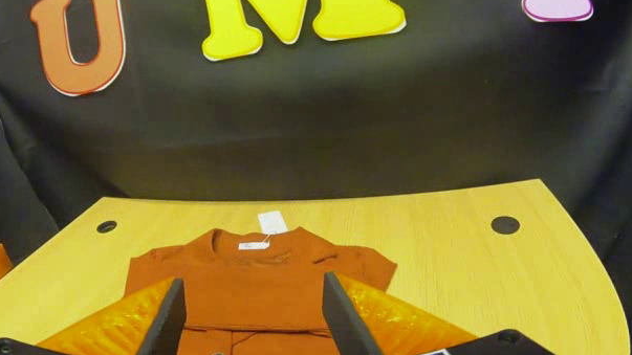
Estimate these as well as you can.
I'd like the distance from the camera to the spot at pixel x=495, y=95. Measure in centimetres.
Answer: 56
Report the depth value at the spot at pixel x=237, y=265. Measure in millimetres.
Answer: 524
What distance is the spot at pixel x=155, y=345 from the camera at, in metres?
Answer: 0.09
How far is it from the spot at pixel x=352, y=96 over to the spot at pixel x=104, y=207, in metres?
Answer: 0.70
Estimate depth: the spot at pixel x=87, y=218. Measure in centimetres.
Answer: 71
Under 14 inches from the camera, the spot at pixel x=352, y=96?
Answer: no
